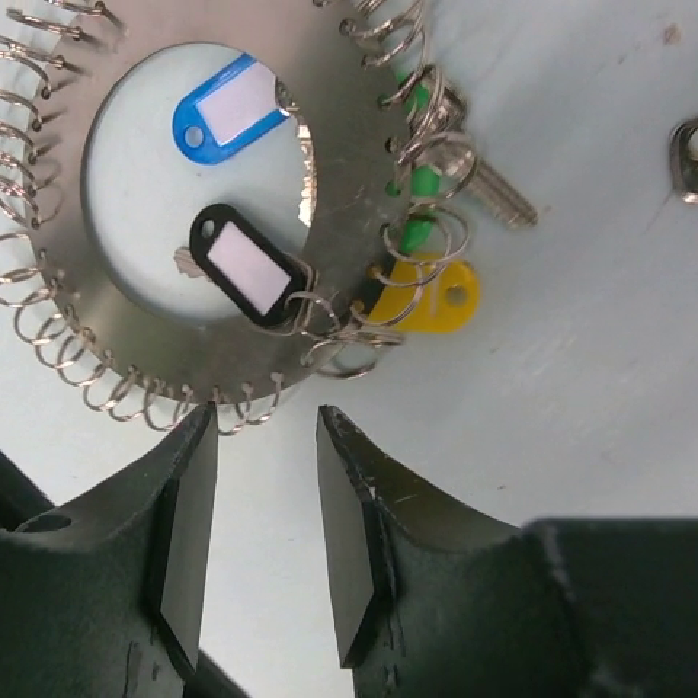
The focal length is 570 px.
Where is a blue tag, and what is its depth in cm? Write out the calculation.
Position in the image: (230, 109)
Edges: (179, 148), (273, 80)
Size in the image = sqrt((273 - 179)**2 + (148 - 80)**2) = 116 px
Real size ~ 3.6 cm
Distance from the camera = focal length * real size / size in the image = 570 * 3.6 / 116 = 17.7 cm
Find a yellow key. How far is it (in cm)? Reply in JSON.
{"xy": [450, 298], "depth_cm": 16.5}
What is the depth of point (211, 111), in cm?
17.7
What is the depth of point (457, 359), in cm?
17.0
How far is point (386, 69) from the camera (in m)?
0.16
